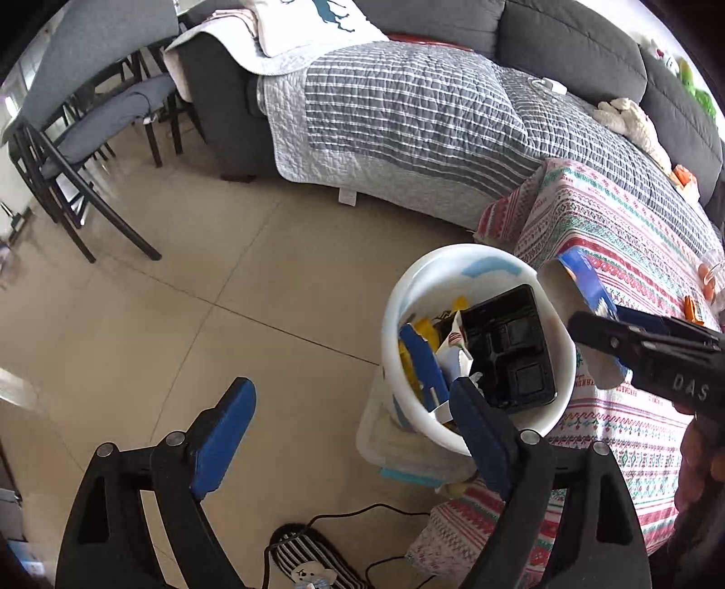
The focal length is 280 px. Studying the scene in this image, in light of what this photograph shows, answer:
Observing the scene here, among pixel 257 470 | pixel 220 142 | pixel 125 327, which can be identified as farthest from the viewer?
pixel 220 142

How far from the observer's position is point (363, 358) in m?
0.508

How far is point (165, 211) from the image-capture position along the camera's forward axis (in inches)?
27.74

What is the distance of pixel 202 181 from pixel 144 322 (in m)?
0.512

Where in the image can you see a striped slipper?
(308, 562)

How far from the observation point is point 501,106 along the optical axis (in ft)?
1.093

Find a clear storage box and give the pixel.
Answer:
(399, 449)

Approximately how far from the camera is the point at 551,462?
0.174 ft

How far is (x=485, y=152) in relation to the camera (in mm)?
401

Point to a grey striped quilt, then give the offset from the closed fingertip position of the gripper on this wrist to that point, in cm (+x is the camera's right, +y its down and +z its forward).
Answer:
(408, 118), offset (9.5, -36.7, 27.6)

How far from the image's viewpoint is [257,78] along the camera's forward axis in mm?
404

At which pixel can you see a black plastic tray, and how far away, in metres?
(512, 349), 0.219 metres

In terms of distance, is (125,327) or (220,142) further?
(220,142)

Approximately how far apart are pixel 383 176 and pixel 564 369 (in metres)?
0.496

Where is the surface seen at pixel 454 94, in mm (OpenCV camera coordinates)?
(168, -357, 347)

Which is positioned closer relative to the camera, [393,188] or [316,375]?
[316,375]

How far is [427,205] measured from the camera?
56.2cm

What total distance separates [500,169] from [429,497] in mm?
599

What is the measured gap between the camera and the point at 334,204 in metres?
0.686

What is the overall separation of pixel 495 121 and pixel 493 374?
1.343 ft

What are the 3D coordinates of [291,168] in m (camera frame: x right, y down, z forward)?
(-0.153, -0.327, 0.596)
